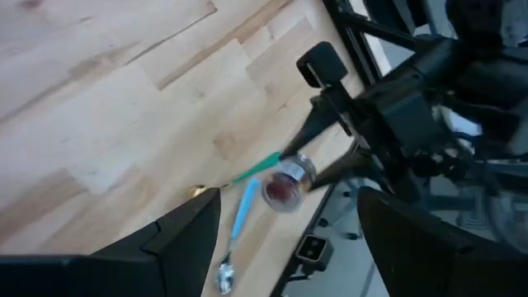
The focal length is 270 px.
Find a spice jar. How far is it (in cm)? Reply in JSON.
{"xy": [286, 185], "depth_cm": 24.2}
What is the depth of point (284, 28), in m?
0.481
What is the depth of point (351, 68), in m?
0.626
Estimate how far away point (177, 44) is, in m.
0.341
